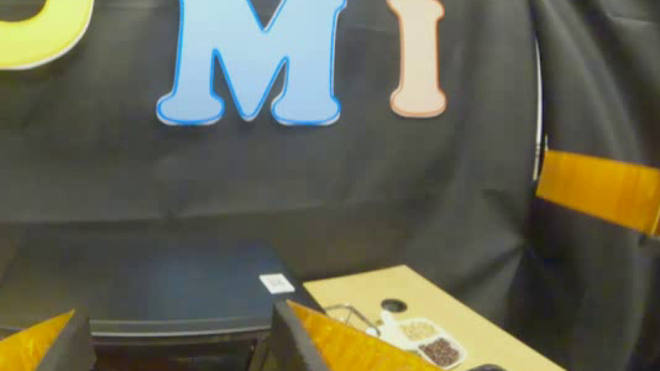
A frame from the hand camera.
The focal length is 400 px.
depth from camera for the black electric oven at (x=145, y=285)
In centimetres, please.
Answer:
It's roughly 38.7 centimetres from the lens.
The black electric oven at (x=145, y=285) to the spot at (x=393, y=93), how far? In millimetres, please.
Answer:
My estimate is 650 millimetres.
